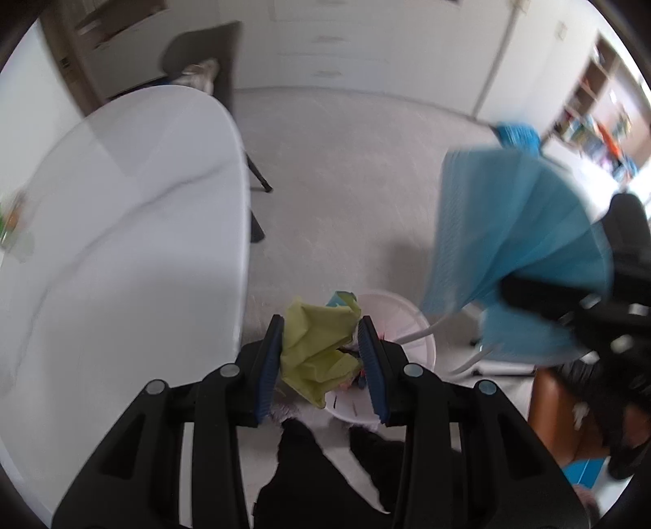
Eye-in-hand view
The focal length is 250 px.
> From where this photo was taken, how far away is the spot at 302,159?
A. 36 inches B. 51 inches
B
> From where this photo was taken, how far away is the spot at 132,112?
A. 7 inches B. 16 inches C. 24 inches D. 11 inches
B
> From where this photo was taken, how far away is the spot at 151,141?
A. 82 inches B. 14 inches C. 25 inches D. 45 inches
B
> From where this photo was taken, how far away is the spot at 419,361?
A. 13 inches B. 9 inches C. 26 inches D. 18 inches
D
